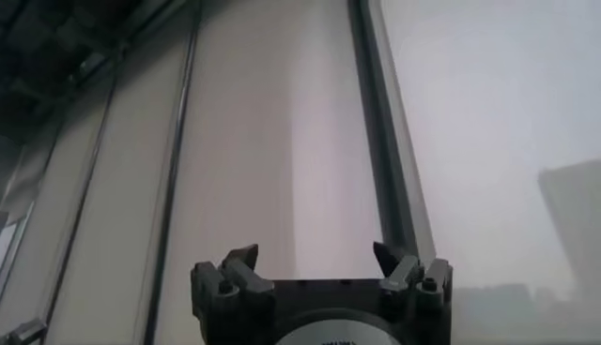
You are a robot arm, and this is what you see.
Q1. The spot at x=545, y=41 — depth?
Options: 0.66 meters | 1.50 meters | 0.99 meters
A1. 0.99 meters

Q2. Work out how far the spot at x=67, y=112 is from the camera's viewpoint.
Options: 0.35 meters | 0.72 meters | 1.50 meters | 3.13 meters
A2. 3.13 meters

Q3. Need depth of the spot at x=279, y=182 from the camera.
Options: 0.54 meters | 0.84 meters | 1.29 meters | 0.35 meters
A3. 1.29 meters

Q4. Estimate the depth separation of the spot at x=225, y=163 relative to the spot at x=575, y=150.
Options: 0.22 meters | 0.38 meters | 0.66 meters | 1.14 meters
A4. 0.66 meters

